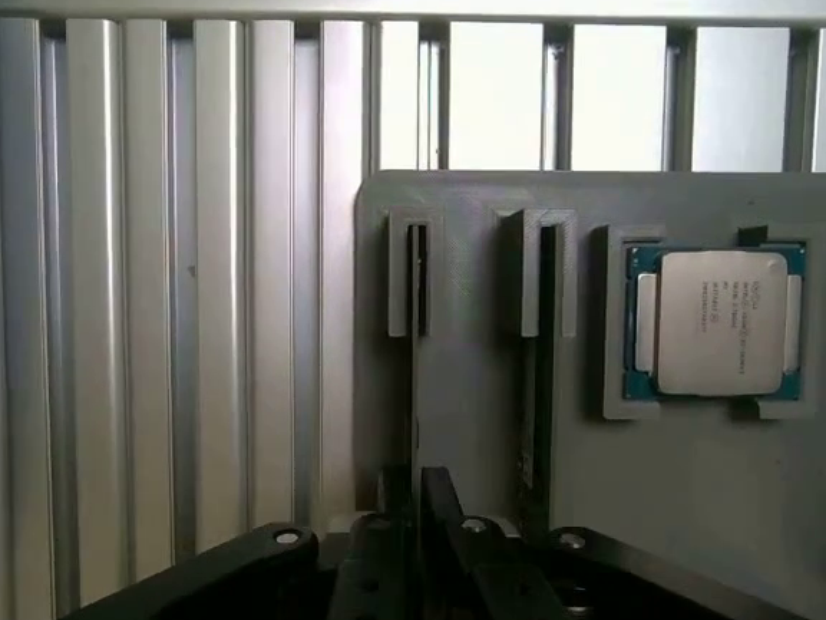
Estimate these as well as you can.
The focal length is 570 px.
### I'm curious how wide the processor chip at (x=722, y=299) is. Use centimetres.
About 3.8 cm.

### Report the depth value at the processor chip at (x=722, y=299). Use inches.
About 6.4 in.

